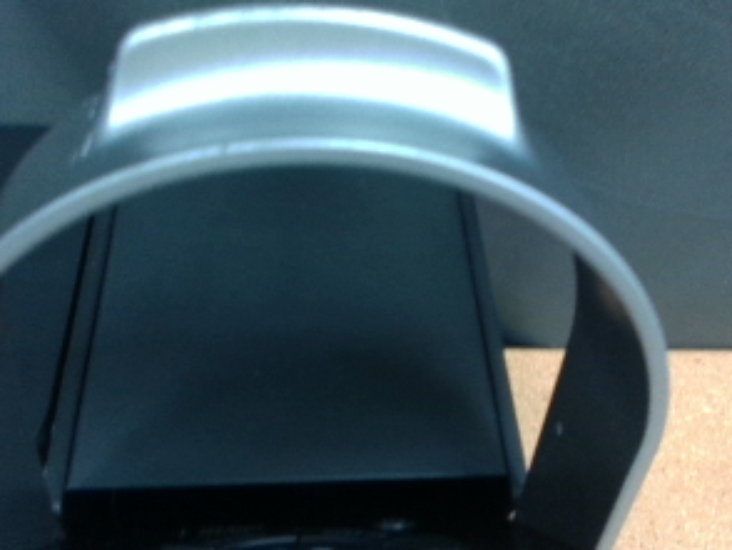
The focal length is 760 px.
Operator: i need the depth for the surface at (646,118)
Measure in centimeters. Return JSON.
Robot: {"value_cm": 37.1}
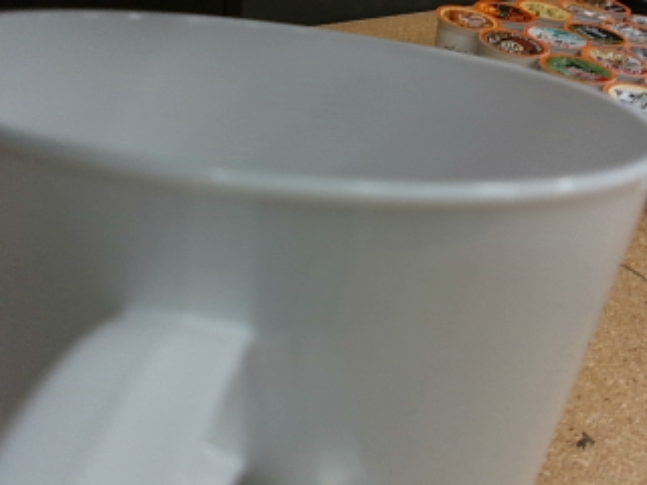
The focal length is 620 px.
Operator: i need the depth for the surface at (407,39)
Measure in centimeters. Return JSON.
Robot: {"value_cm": 53.4}
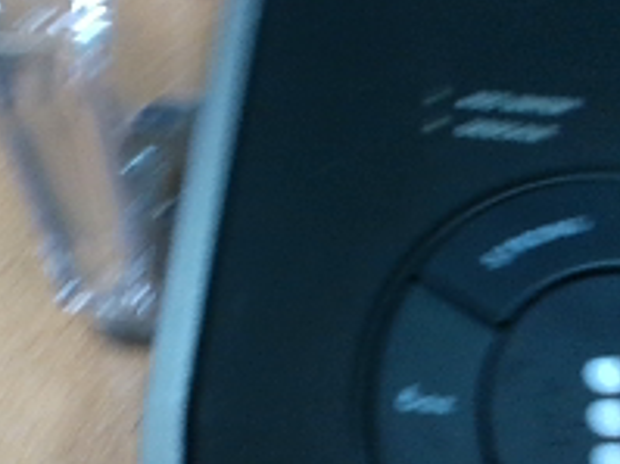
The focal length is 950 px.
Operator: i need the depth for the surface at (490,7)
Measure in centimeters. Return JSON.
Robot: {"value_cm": 14.4}
